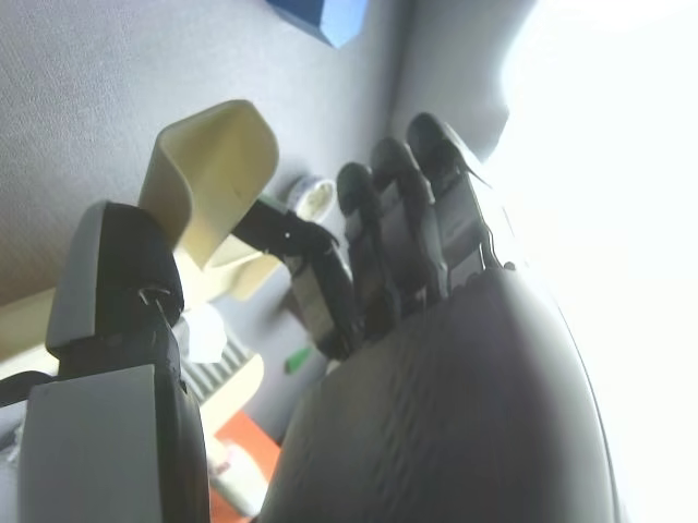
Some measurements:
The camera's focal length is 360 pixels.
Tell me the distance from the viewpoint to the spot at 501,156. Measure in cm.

28.0 cm.

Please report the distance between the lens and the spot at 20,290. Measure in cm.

15.2 cm.

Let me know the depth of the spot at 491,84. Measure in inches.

9.8 in.

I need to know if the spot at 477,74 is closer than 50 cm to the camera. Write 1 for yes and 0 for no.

1

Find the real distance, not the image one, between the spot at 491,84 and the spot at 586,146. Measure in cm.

7.6 cm.

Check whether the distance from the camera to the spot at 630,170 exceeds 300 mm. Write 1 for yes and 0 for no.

0

